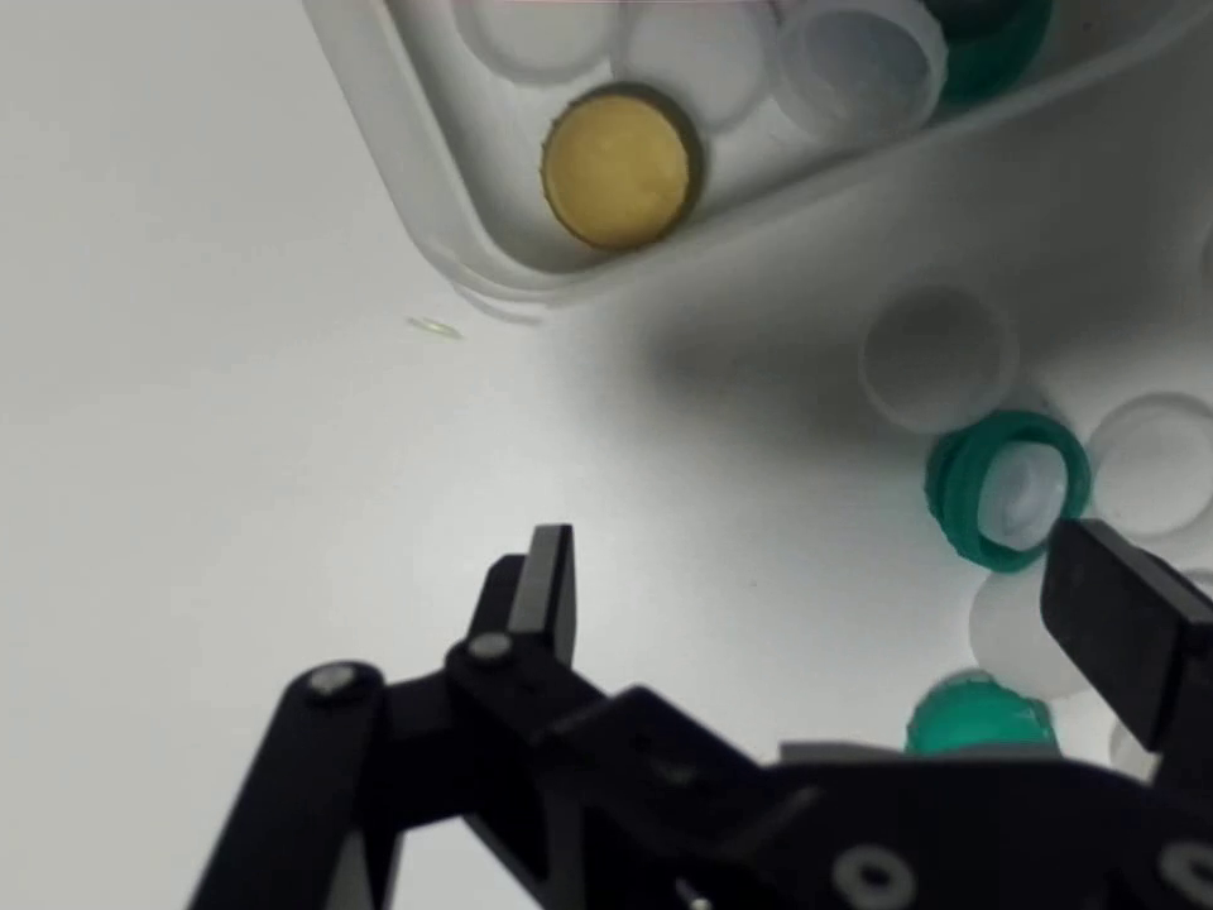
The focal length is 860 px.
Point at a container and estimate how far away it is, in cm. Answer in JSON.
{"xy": [402, 132], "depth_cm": 20.7}
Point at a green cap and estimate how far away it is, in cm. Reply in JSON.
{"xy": [964, 494], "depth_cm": 21.3}
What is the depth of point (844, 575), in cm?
24.1
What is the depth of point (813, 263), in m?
0.225
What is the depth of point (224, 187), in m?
0.228
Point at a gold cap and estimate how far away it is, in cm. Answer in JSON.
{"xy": [614, 171], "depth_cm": 20.5}
